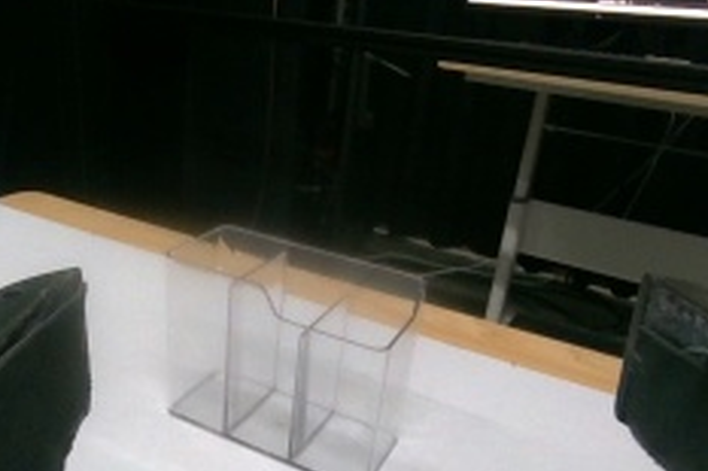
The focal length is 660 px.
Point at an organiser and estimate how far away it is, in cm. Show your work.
Location: (278, 396)
Edge pixels: (170, 324), (405, 388)
Size in the image = sqrt((405 - 170)**2 + (388 - 324)**2) = 244 px
True size ~ 13.0 cm
Distance from the camera = focal length * true size / size in the image = 660 * 13.0 / 244 = 35.2 cm
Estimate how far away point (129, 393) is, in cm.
40.5
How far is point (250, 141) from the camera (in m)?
1.682
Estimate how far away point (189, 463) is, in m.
0.352
